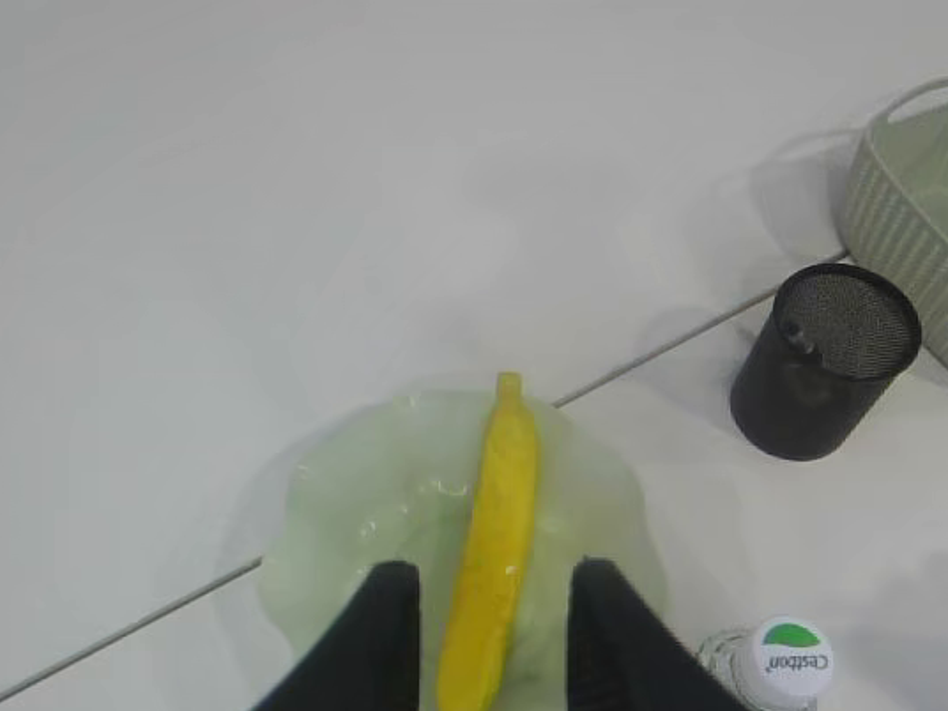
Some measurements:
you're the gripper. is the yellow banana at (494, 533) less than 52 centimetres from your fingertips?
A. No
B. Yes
B
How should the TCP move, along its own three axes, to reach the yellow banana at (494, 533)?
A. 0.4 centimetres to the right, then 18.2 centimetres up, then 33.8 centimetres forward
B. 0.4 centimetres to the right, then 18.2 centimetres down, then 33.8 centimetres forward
B
